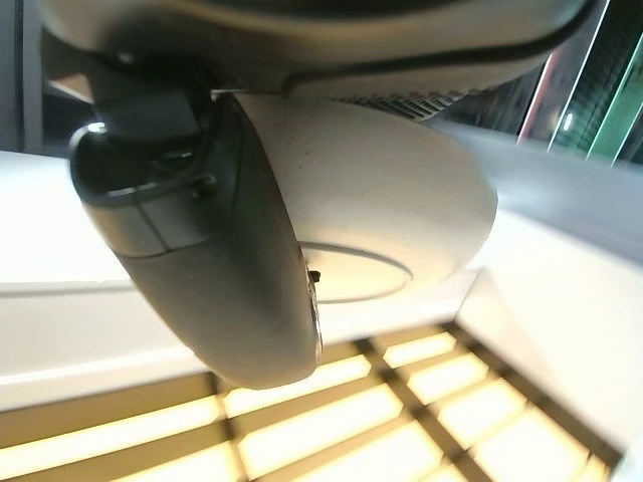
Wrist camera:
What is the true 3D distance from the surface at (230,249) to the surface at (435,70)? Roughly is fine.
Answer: approx. 0.05m
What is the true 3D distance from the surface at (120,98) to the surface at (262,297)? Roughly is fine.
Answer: approx. 0.04m
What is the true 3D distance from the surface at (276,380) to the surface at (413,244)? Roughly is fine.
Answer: approx. 0.05m
